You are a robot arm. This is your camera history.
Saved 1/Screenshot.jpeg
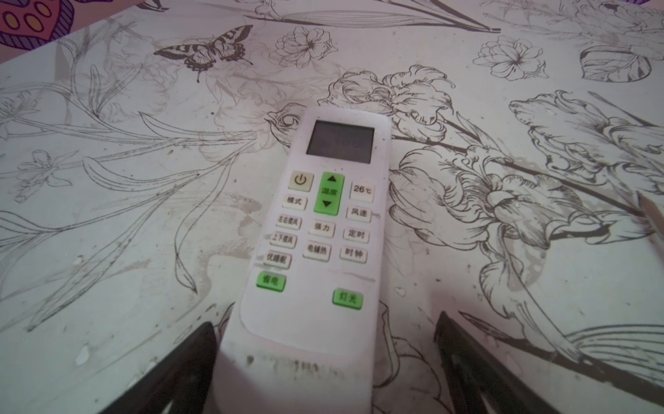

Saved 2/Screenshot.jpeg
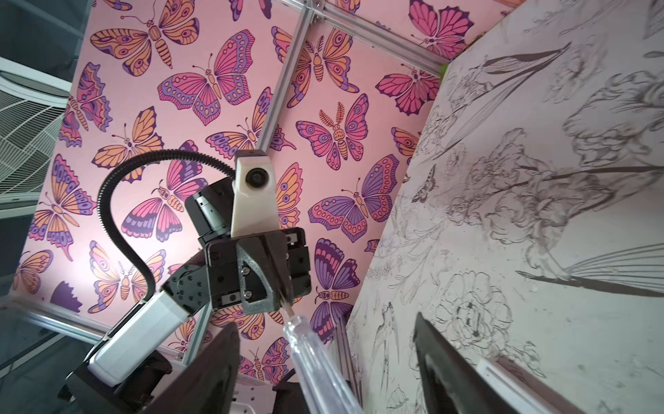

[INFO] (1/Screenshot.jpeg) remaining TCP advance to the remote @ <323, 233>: 1.0 in
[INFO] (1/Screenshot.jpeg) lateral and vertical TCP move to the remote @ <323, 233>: 0.0 in right, then 1.1 in up
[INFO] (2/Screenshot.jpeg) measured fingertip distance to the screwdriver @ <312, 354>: 0.8 in
